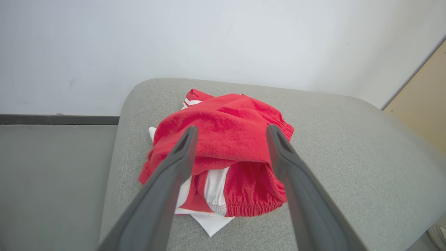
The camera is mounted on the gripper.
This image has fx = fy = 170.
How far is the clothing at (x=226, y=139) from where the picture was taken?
16.1 centimetres.
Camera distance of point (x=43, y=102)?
60.7 centimetres.
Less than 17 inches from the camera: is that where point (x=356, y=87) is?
No.
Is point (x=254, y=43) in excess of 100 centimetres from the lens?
No.
